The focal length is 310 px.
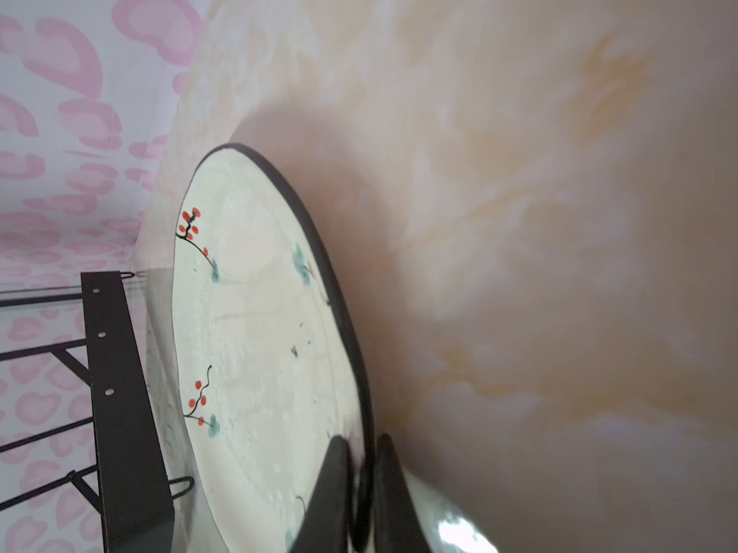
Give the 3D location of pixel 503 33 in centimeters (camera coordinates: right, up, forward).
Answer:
(3.0, 5.0, 7.0)

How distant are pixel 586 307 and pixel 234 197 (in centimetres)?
14.7

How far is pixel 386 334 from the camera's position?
0.336ft

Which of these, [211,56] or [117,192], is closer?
[211,56]

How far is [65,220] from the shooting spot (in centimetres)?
44.7

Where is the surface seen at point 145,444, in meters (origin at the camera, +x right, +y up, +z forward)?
(-0.234, -0.164, 0.314)

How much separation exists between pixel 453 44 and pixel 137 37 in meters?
0.28

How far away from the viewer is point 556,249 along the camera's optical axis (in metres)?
0.07

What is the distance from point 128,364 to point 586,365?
0.47 metres

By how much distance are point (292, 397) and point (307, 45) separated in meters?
0.13

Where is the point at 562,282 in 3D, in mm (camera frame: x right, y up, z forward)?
(40, -1, 66)

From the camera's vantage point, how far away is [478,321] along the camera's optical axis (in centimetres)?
8.0

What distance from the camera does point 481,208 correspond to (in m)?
0.08

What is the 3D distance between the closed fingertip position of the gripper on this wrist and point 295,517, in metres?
0.06

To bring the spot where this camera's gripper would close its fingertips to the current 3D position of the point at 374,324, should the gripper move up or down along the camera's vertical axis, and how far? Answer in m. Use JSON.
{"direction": "up", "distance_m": 0.036}

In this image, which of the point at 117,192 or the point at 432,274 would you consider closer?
the point at 432,274

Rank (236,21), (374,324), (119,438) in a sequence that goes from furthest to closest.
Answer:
(119,438), (236,21), (374,324)

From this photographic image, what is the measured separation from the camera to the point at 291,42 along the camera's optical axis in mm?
130

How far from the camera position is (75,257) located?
579mm

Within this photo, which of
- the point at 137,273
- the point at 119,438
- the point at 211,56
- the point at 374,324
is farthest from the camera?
the point at 137,273

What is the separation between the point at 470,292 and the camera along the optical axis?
3.17 inches

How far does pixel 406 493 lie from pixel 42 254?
0.75m

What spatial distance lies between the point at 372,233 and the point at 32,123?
384mm

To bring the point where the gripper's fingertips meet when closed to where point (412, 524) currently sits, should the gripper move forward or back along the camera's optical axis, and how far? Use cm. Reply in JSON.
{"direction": "back", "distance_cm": 3.2}

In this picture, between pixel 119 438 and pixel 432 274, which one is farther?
pixel 119 438

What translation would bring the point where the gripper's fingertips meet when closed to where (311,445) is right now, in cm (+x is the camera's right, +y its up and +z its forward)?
(-1.8, -1.0, 2.4)

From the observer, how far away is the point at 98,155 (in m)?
0.34
